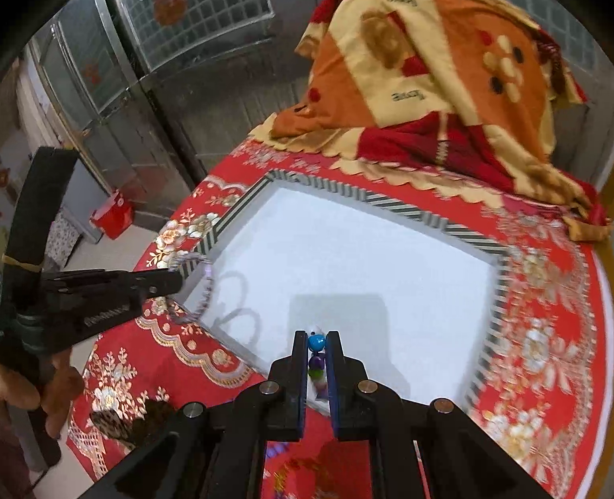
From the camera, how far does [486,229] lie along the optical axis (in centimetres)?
26.5

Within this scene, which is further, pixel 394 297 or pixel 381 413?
pixel 394 297

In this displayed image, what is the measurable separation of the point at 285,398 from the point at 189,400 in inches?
8.29

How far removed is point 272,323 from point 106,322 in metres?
0.17

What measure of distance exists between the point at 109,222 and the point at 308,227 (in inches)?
94.73

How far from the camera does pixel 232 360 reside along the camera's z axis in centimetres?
22.6

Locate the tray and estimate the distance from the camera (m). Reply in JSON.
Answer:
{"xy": [349, 249], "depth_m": 0.279}

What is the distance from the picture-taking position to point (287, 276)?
0.27 meters

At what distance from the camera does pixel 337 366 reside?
87 mm

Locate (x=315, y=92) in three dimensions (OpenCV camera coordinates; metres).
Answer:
(0.016, -0.310, 0.413)

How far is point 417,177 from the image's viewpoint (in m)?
0.34

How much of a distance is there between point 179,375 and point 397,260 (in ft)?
0.91

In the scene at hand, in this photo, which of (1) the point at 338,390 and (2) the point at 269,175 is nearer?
(1) the point at 338,390

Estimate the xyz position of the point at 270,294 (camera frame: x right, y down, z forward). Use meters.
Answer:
(-0.040, 0.049, 0.262)

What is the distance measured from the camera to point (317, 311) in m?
0.24

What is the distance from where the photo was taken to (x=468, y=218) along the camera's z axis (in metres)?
0.28

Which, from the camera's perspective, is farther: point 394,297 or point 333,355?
point 394,297

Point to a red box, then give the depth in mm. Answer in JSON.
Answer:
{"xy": [112, 219], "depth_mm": 1788}

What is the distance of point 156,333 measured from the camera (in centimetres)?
26.1
